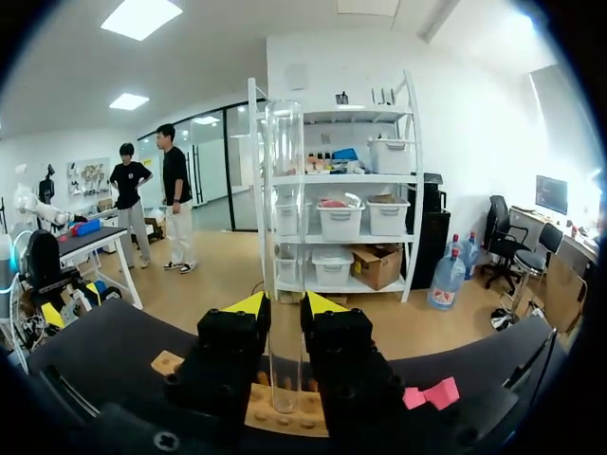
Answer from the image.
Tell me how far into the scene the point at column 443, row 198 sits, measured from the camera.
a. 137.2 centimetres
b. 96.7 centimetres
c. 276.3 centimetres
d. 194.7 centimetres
a
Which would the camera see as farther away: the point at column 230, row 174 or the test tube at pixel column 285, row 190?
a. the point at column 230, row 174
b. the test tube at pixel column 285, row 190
a
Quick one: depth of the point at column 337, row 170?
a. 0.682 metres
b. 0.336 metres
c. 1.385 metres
c
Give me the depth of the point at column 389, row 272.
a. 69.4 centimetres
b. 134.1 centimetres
b
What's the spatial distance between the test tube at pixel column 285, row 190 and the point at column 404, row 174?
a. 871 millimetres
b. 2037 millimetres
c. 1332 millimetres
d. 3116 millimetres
c
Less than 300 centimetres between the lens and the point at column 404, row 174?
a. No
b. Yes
b
